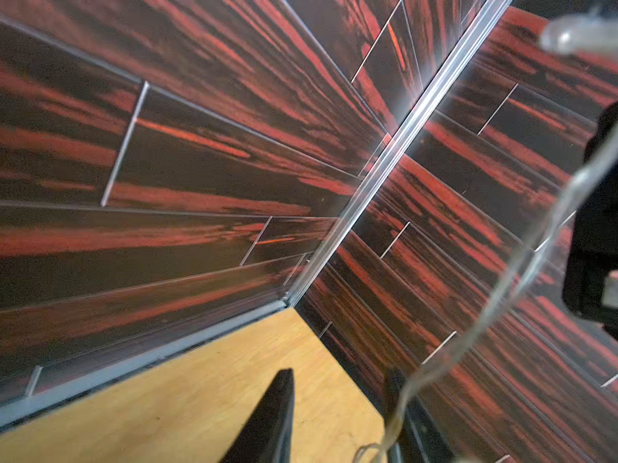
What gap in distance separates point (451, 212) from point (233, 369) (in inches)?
21.54

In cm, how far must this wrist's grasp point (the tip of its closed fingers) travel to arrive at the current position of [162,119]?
22.6

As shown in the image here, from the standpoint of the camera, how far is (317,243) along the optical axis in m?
0.666

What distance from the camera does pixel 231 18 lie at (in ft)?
0.681

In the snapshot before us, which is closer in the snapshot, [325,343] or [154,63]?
[154,63]

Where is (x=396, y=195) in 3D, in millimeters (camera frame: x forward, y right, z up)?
(632, 221, 83)

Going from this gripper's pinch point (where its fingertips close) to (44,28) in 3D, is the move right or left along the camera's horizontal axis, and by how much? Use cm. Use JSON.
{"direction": "left", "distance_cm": 15.0}

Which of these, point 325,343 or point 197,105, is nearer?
point 197,105

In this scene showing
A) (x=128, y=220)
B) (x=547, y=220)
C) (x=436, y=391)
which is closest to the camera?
(x=128, y=220)

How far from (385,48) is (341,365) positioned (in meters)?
0.677

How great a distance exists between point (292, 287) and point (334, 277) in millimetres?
121

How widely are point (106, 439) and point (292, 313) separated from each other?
42.3 cm

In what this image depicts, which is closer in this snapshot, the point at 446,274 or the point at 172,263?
the point at 172,263

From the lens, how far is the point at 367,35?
1.035 feet

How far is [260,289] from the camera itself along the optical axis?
60.0 centimetres

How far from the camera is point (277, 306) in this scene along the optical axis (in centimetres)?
69.0

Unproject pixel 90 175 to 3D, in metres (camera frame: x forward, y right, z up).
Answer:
(0.217, -0.167, 0.040)

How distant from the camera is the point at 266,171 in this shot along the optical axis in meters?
0.352

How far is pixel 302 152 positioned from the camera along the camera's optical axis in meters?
0.378

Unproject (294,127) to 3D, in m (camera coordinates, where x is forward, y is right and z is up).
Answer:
(0.334, -0.016, 0.123)

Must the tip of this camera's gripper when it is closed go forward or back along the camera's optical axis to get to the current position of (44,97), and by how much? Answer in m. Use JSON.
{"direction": "forward", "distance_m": 0.077}

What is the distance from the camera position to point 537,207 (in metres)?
0.480

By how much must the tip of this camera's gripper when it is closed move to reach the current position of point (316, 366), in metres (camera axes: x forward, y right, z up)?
(0.516, 0.013, -0.247)

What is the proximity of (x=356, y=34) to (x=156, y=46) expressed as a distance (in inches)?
8.67

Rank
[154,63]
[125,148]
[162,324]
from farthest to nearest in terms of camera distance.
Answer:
[162,324]
[125,148]
[154,63]

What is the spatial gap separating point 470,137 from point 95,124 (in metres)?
0.626

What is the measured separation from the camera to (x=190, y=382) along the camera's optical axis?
0.437 metres
